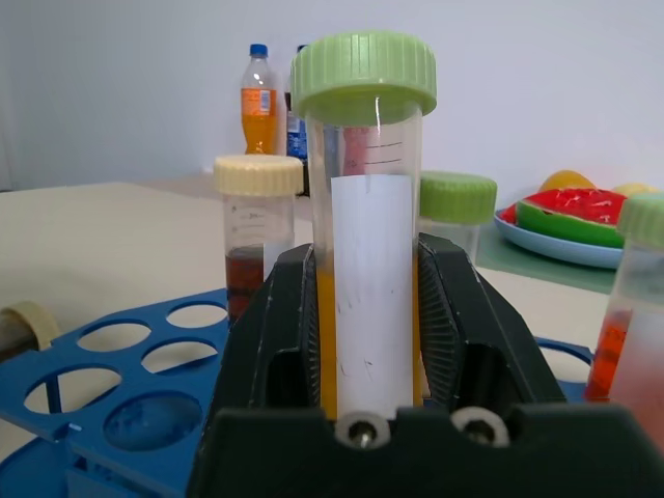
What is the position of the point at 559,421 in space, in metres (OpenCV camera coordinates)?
(0.031, 0.023, 0.055)

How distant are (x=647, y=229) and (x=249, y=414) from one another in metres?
0.12

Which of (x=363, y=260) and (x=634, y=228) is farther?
(x=634, y=228)

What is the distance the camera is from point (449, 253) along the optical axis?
9.1 centimetres

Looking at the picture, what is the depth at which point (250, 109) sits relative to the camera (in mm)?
729

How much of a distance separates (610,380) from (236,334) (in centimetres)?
12.2

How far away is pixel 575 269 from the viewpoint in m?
0.41

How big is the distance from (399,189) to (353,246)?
1.6 centimetres

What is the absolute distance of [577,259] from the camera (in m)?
0.41

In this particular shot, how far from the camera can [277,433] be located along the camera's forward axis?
5.4cm

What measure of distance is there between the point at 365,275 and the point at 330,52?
4.5cm

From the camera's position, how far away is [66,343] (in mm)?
154

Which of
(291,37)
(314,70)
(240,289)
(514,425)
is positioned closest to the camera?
(514,425)

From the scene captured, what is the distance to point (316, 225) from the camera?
9.4cm

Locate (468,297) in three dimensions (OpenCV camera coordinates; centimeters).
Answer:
(2.5, 0.9, 7.3)

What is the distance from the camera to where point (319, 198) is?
92mm

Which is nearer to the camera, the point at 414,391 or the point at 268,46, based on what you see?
the point at 414,391

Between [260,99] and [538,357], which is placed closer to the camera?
[538,357]

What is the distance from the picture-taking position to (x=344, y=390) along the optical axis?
9.0 centimetres

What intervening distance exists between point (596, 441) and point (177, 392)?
4.45 inches

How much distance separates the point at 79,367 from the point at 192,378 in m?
0.04

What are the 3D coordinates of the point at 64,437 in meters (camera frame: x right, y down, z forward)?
(-0.070, 0.051, 0.109)

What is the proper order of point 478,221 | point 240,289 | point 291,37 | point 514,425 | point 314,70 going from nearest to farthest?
point 514,425 → point 314,70 → point 478,221 → point 240,289 → point 291,37
